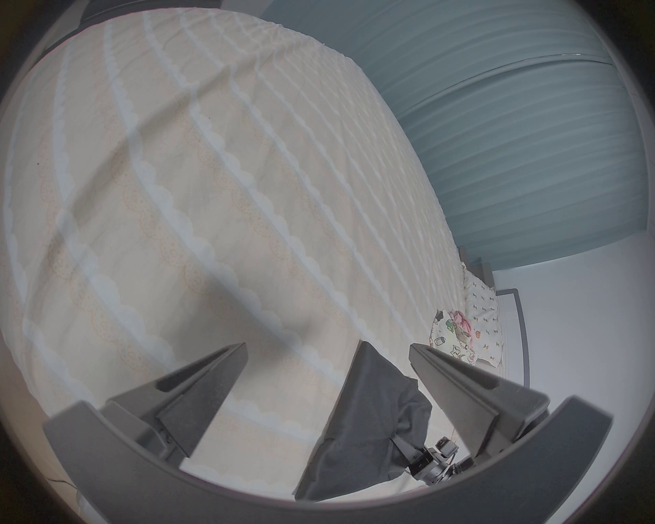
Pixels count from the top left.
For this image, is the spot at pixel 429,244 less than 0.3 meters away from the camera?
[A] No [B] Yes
A
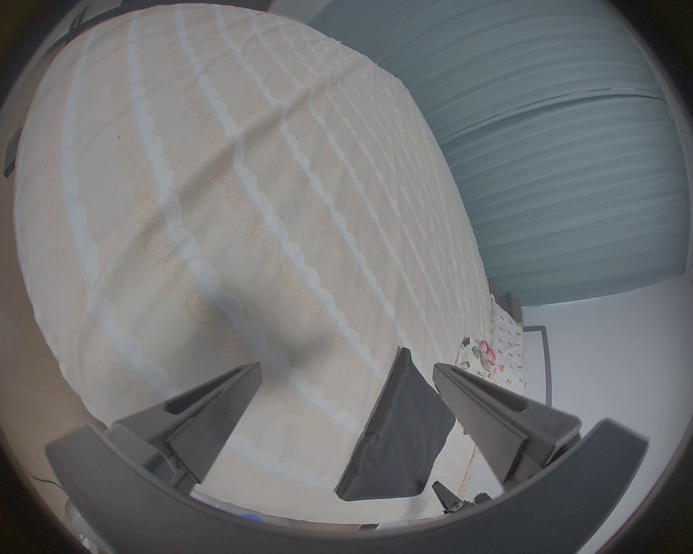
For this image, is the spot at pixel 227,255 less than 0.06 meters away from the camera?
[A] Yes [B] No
B
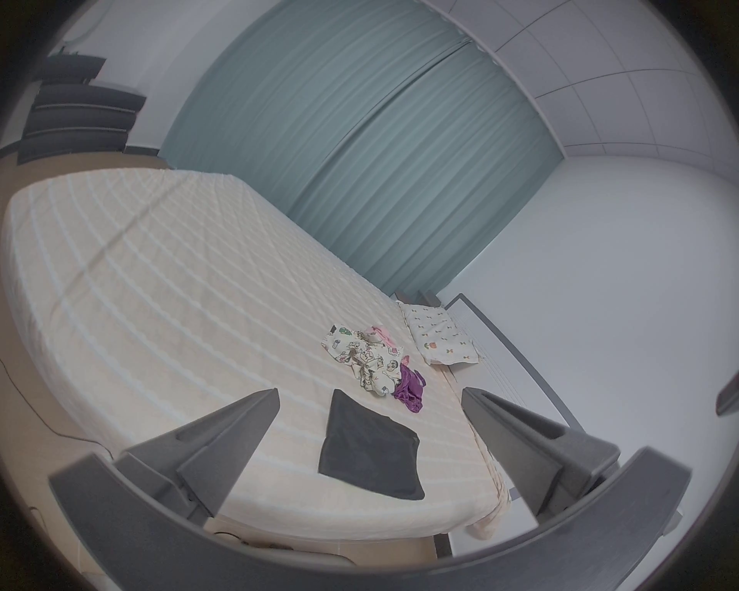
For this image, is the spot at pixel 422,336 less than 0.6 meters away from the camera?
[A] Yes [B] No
B
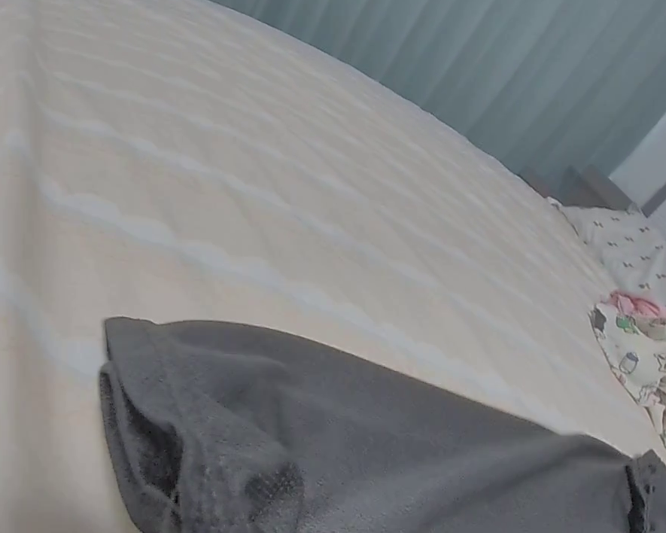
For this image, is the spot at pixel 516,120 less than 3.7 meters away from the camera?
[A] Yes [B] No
A
